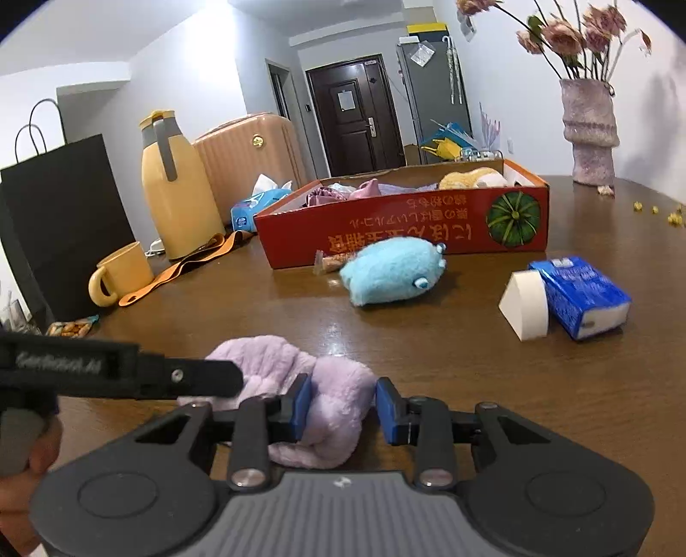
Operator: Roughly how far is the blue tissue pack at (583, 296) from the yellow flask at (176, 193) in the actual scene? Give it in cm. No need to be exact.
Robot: The distance is about 64 centimetres.
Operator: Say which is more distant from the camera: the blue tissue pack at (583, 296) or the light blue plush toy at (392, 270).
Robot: The light blue plush toy sits farther back.
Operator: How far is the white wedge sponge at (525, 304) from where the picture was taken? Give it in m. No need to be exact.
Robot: Looks like 0.18 metres.
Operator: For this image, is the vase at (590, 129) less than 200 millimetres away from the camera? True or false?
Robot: false
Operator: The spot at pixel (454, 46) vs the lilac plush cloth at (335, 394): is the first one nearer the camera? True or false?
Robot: false
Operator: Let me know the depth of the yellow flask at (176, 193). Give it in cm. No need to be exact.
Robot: Estimated at 52 centimetres.
